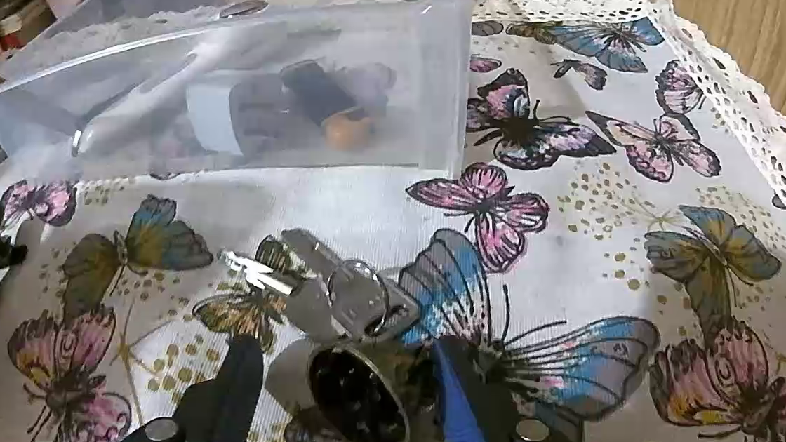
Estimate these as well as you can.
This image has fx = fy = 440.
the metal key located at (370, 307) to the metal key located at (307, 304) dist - 0.021 meters
